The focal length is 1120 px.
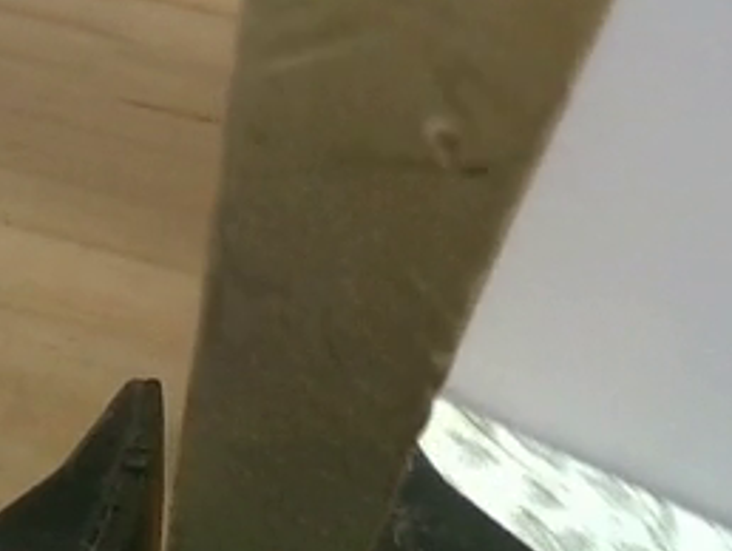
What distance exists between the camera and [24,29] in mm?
248

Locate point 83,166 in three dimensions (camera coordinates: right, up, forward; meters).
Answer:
(-0.058, 0.023, 0.226)

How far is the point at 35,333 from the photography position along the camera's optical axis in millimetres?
198

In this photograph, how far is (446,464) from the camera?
0.458 meters

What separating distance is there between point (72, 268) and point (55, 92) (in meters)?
0.050

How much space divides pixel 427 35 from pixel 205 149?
0.183m

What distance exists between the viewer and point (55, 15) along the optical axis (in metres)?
0.252

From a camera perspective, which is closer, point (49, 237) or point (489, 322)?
point (49, 237)

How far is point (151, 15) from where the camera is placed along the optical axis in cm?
25.8

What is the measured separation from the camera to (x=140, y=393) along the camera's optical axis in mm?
138

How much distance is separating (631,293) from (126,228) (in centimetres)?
24.4

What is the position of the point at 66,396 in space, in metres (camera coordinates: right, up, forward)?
(-0.052, -0.021, 0.190)

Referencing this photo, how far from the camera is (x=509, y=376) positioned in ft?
1.516

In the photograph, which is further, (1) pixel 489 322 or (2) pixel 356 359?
(1) pixel 489 322

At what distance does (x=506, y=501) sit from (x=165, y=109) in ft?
0.872

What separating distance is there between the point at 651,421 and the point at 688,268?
0.081m

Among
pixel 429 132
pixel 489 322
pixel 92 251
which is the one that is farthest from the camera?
pixel 489 322

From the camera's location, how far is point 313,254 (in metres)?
0.064

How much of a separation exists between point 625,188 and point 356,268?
333 mm

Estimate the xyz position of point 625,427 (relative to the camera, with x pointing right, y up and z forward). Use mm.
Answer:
(103, -61, 459)

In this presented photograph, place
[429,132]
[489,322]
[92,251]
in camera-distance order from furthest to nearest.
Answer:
1. [489,322]
2. [92,251]
3. [429,132]

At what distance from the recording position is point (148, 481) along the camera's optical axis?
11.0cm
